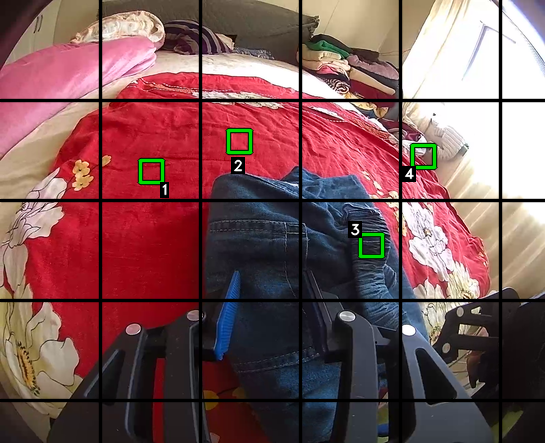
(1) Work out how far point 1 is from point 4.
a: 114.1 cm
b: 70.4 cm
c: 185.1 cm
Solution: c
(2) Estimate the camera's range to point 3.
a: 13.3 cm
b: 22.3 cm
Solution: a
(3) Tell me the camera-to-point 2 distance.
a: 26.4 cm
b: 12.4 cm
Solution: a
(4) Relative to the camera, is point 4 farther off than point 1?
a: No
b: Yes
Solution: b
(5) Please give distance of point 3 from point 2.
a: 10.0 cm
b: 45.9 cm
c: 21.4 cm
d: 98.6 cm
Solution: c
